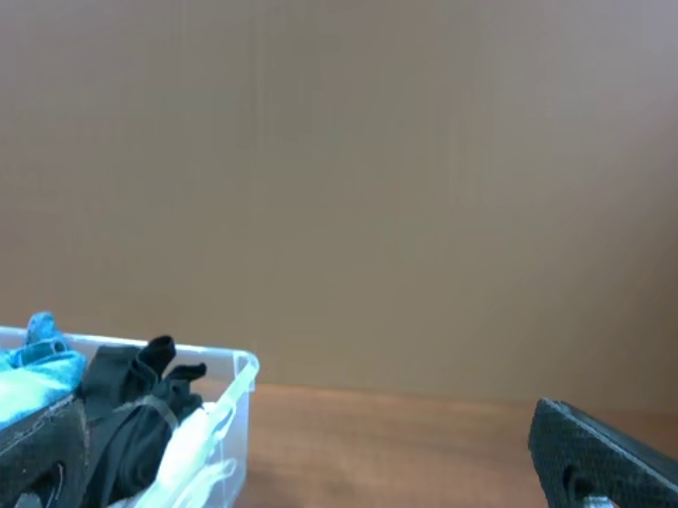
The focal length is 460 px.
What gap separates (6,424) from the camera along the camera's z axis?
36.4cm

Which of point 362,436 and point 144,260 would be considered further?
point 144,260

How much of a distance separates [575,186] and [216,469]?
0.49 meters

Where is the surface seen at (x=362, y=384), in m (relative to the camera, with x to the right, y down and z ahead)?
(0.033, 0.186, 0.655)

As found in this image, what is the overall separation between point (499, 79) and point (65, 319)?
69.9 centimetres

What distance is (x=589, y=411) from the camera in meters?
0.61

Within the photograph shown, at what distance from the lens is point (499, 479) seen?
49.2 centimetres

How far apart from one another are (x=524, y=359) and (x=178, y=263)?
489mm

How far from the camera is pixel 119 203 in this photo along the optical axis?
62.9cm

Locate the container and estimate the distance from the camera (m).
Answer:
[233,409], 0.413 m

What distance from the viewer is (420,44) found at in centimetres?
52.2

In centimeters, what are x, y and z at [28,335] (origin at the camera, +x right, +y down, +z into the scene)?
(-35.4, 9.3, 50.6)

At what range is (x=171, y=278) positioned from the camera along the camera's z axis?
2.134ft

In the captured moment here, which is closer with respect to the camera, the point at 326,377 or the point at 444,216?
the point at 444,216

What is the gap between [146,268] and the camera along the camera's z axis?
0.65 metres

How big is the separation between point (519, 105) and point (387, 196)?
0.18 metres

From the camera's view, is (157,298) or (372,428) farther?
(157,298)

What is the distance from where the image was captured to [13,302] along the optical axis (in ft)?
2.30
